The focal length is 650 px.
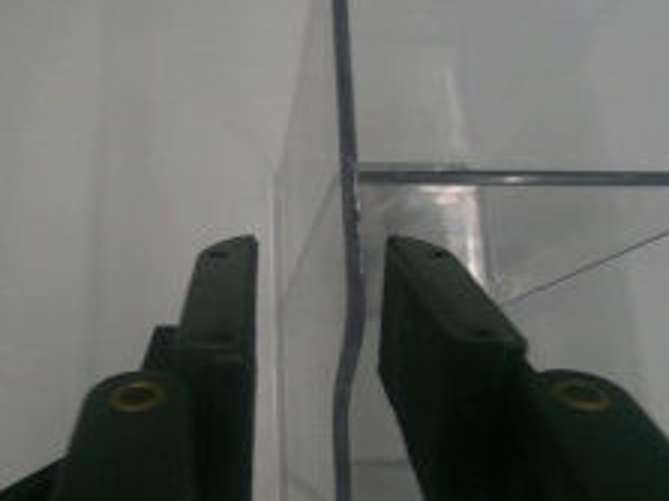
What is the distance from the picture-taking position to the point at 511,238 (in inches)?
7.62

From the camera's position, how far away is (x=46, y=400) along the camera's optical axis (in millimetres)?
158

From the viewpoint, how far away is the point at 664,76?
0.218 meters

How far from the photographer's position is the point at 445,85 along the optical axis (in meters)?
0.203

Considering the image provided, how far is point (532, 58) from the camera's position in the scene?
0.692 feet

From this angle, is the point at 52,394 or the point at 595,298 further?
the point at 595,298

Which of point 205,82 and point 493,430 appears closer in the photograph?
point 493,430

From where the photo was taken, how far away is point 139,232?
173mm

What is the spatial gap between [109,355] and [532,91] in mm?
147

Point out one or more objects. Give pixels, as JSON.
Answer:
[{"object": "box wall", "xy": [346, 115]}]

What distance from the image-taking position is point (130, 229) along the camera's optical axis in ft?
0.568

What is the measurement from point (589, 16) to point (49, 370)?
0.196 m

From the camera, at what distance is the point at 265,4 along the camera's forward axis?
0.652 feet

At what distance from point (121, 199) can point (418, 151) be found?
0.087 meters

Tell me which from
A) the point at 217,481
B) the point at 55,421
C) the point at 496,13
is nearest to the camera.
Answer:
the point at 217,481

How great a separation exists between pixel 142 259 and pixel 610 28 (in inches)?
6.47

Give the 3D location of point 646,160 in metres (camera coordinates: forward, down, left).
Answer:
(0.209, -0.027, -0.093)

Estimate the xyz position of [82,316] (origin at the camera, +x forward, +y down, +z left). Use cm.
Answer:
(16.5, 1.7, 6.6)
